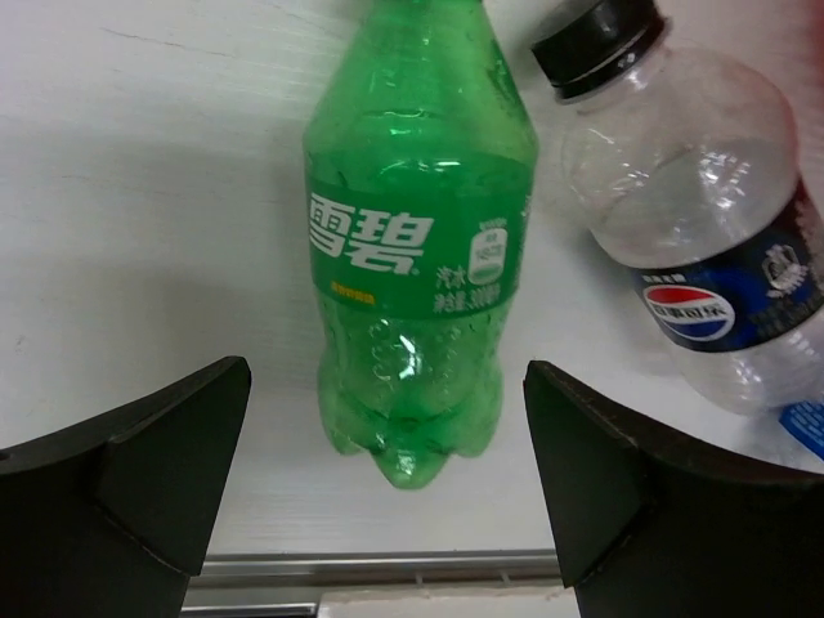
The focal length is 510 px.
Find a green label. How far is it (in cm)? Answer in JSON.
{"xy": [407, 258], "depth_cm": 11.6}
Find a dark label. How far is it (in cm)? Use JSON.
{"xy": [734, 301], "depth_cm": 14.5}
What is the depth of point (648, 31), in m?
0.123
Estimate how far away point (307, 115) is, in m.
0.152
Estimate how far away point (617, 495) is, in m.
0.086
